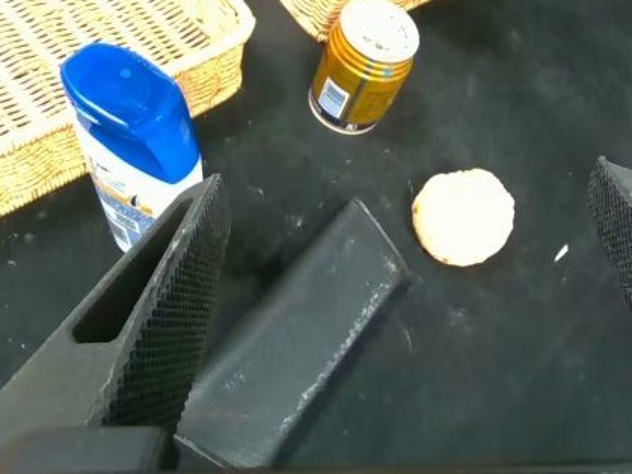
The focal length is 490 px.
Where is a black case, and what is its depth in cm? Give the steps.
Location: (291, 331)
Endpoints: (254, 310), (335, 369)
Size in pixels = √((335 − 254)² + (369 − 310)²) = 100 px
Actual size ≈ 6.1 cm
Depth = focal length × actual size / size in pixels = 490 × 6.1 / 100 = 29.9 cm
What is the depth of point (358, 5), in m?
0.348
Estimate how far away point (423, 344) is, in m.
0.351
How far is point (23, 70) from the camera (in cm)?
33.0
